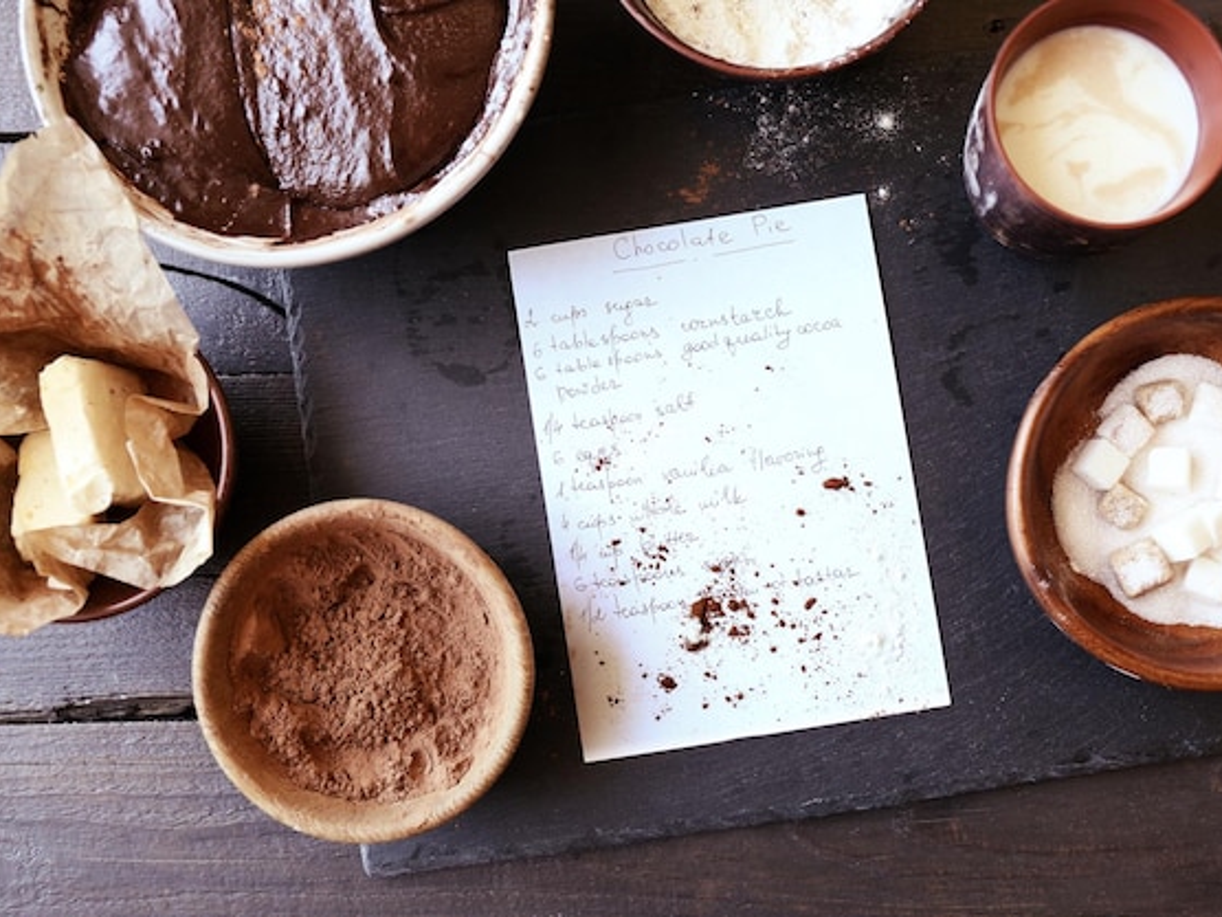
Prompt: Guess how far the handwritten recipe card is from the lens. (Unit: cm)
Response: 78.8

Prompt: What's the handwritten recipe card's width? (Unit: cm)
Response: 14.7

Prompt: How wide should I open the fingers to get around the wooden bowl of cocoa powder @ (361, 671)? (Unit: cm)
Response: 13.2

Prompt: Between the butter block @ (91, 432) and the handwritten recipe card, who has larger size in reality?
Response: handwritten recipe card

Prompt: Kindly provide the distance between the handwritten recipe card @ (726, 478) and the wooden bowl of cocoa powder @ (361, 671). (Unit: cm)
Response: 16.5

